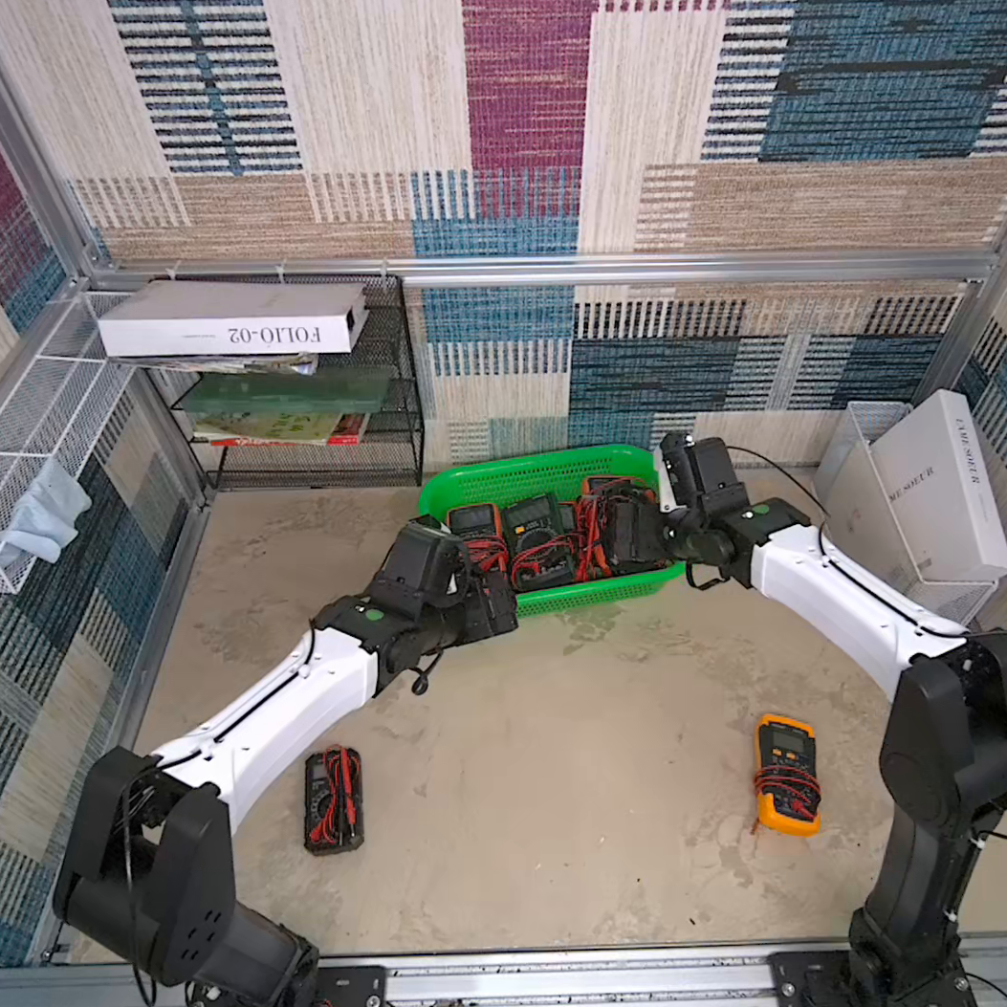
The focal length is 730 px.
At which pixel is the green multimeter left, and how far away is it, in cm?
(540, 558), 99.9 cm
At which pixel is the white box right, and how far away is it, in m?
(934, 464), 0.955 m
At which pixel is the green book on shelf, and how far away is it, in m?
(258, 390), 1.010 m
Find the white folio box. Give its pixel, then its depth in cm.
(241, 317), 82.2 cm
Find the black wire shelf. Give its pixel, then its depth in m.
(353, 417), 1.066 m
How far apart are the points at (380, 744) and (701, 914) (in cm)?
43.4
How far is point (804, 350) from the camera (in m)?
1.09
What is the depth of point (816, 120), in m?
0.83
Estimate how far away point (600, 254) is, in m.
0.97
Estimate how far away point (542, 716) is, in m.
0.96
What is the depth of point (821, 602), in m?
0.59
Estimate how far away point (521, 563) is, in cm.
100.5
